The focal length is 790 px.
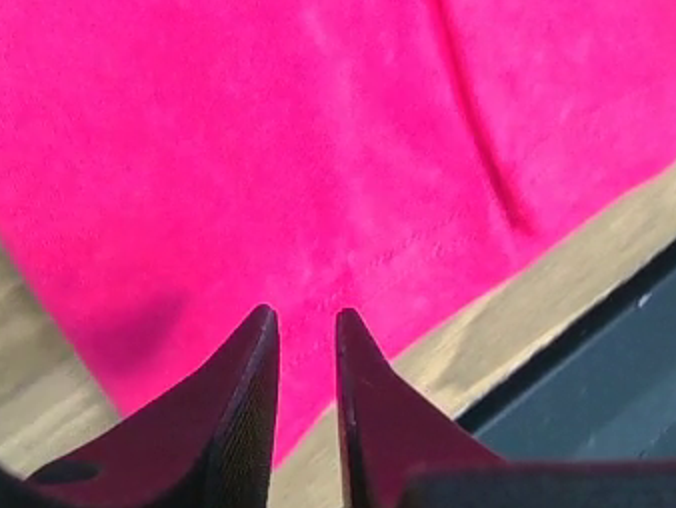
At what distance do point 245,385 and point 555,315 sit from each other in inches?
6.60

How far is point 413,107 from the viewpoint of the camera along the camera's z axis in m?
0.19

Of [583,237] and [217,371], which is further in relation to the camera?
[583,237]

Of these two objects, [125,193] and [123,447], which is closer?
[123,447]

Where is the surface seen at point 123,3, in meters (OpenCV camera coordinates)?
(-0.042, -0.049, 0.150)

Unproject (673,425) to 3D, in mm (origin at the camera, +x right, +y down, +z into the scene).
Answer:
(127, 65, 299)

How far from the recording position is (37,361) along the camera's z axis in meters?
0.17

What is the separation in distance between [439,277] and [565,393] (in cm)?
8.2

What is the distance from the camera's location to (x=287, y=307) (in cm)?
19.2

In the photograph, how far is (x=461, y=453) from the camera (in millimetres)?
80

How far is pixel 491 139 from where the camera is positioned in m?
0.20

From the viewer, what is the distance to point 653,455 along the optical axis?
0.977 feet

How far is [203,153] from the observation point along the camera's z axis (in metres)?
0.17

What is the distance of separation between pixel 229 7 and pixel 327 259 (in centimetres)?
6.5

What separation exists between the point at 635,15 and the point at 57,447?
0.19 m

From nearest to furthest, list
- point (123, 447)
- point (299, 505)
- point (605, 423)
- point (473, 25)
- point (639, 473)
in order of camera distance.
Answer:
point (639, 473), point (123, 447), point (473, 25), point (299, 505), point (605, 423)

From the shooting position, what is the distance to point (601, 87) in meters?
0.22

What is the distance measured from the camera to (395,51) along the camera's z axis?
18.3 centimetres

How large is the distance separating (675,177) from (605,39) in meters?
0.06

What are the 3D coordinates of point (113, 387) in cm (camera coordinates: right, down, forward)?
(-5.0, 3.0, 17.6)

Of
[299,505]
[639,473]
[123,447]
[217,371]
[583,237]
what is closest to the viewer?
[639,473]

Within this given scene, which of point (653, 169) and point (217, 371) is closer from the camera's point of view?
point (217, 371)

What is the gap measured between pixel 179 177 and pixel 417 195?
6.3cm
